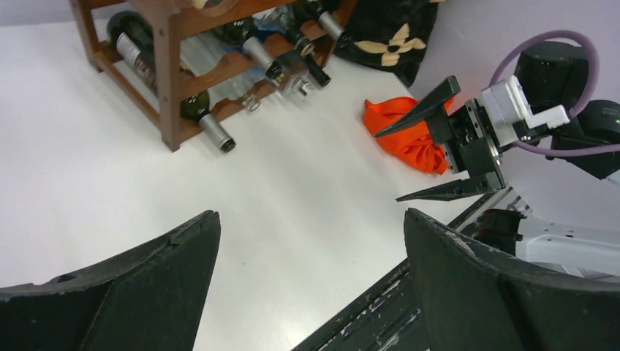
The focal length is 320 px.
**Should a stitched panorama frame go on the left or right edge to reveal more space on the side of the gripper opposite the dark wine bottle at (233, 33)?**
right

**Would the reddish-brown rack at (177, 20) appear on the right or left if this photo were shown unmirrored?**
left

